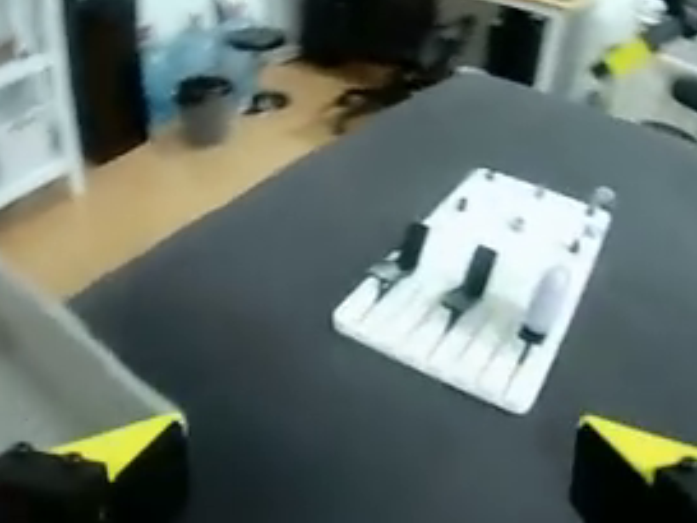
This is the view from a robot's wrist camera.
* **estimated depth of pixel [312, 192]:** 548 mm.
* **estimated depth of pixel [333, 110]:** 2612 mm.
* **estimated depth of pixel [157, 317]:** 397 mm.
* **estimated depth of pixel [233, 213]:** 513 mm.
* **estimated depth of pixel [363, 149]:** 631 mm.
* **estimated depth of pixel [238, 213]:** 513 mm.
